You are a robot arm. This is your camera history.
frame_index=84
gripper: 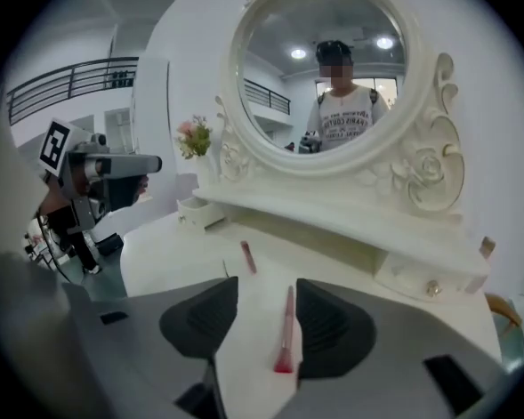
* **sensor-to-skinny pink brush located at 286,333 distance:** 0.128 m
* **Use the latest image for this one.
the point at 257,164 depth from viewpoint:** 0.386 m
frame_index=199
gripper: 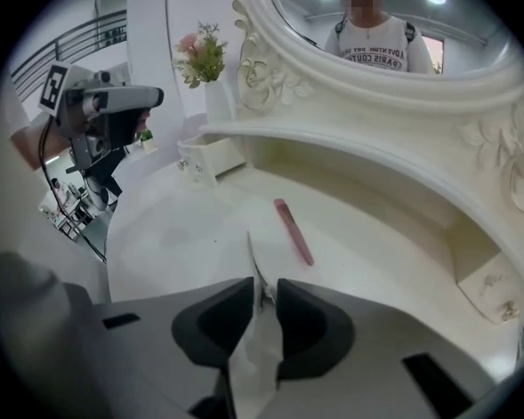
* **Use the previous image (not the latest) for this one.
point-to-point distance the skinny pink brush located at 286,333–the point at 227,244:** 0.226 m
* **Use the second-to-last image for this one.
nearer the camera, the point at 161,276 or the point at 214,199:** The point at 161,276
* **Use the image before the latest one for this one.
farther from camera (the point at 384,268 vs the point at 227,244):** The point at 227,244
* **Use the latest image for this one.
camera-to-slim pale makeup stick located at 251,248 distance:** 0.140 m
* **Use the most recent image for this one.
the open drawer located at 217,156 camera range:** 0.224 m
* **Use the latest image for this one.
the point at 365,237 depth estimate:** 0.131 m
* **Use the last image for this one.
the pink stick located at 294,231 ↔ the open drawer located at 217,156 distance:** 0.183 m
